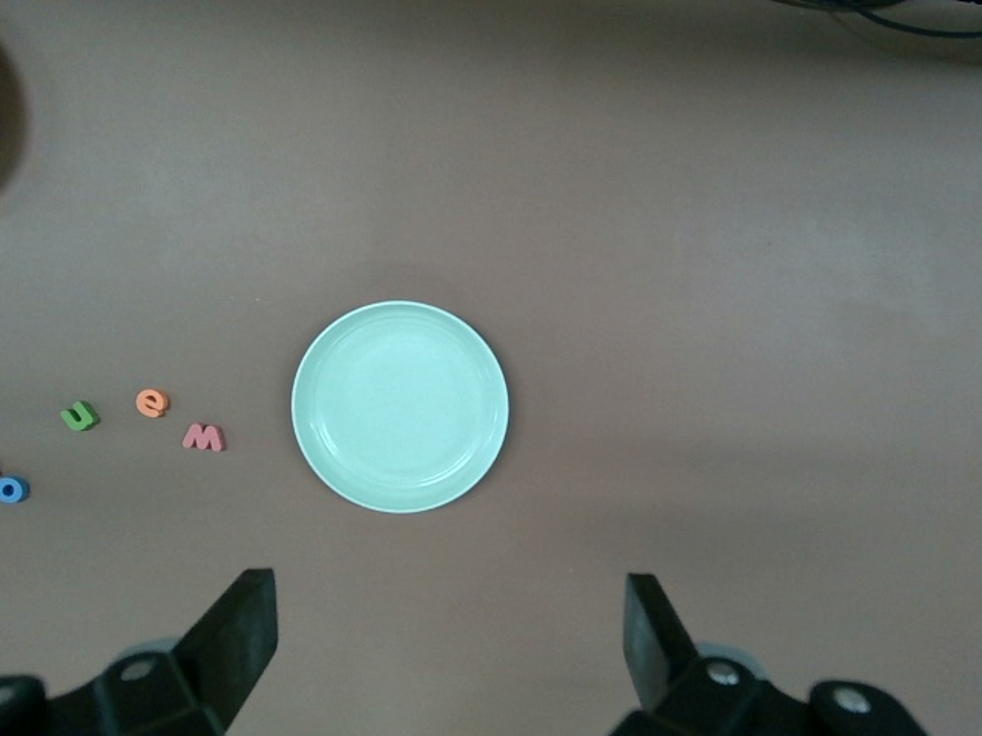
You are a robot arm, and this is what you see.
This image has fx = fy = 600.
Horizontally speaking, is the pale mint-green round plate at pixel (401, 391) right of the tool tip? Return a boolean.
false
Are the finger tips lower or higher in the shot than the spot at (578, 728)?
higher
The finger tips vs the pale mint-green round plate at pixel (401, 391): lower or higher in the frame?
lower
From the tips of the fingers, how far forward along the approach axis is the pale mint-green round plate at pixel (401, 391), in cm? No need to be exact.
41 cm
